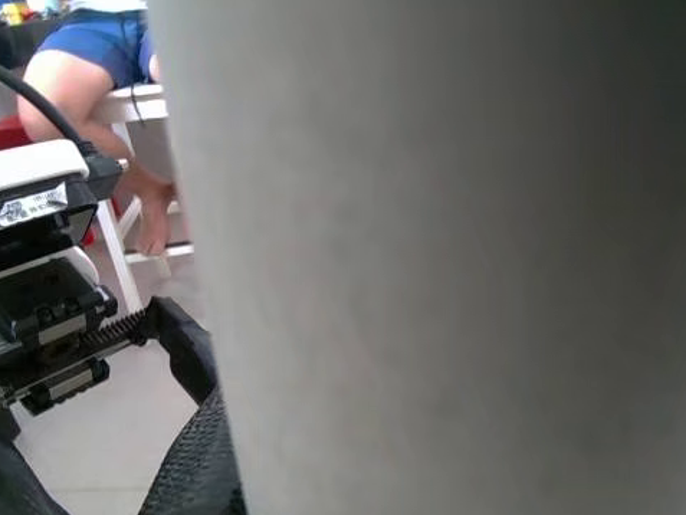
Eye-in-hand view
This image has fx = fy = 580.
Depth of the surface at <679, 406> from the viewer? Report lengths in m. 0.049 metres
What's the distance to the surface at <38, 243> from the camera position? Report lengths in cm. 22.4 centimetres
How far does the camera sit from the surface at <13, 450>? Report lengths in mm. 233 millimetres
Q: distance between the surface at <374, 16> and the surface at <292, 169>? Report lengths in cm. 1.3 centimetres
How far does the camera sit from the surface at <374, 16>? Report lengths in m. 0.040 metres
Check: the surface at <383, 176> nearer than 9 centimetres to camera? yes
